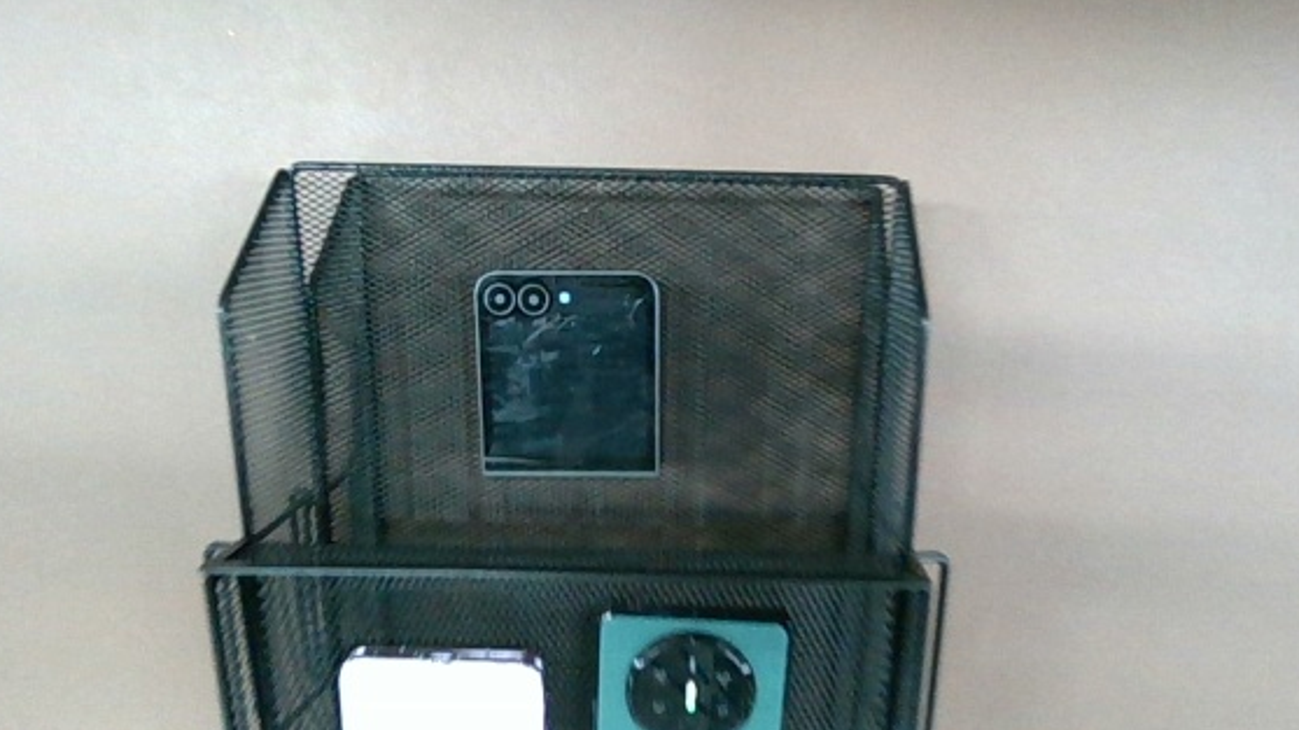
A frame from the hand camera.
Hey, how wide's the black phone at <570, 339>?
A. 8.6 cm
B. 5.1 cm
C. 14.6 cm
A
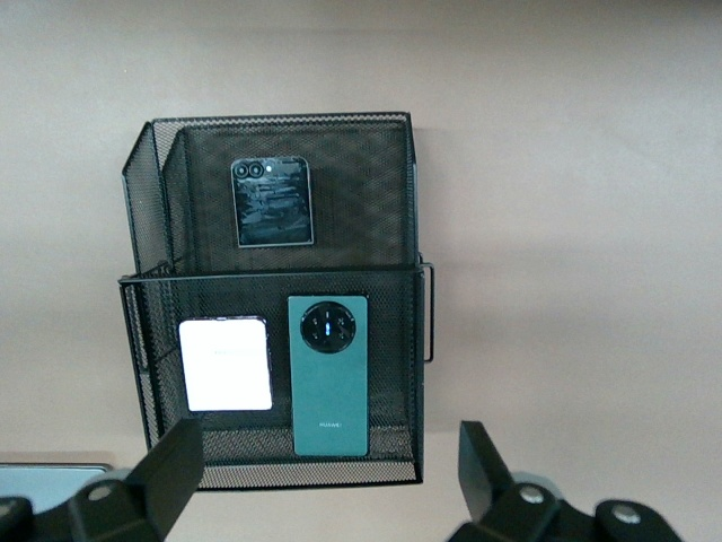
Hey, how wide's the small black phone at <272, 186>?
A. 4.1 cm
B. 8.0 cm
B
